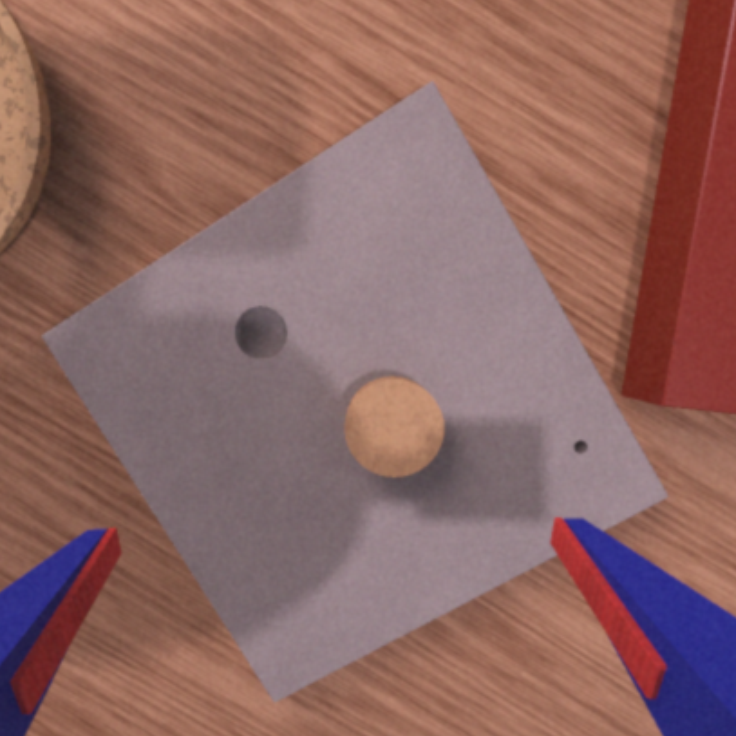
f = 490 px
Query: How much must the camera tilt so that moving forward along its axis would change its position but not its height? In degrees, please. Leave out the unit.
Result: 86
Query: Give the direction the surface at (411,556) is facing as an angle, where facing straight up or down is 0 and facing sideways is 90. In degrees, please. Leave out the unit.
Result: 0
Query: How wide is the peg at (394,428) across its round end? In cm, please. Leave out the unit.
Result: 3
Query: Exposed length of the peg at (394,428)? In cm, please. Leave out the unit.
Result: 1
